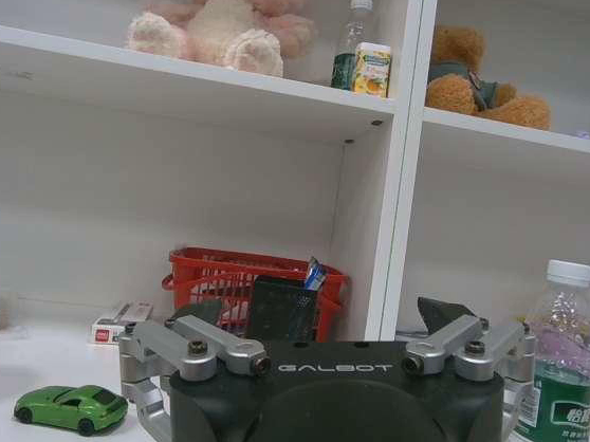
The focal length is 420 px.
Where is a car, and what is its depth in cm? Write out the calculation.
Pixel: (70, 407)
Opposite edges: (14, 410), (127, 410)
Apparent span = 127 - 14 = 113 px
True span ≈ 8.2 cm
Distance from the camera = focal length × true span / apparent span = 420 × 8.2 / 113 = 30.5 cm
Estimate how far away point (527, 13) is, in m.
0.809
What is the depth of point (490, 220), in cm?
79.6
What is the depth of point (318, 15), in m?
0.741
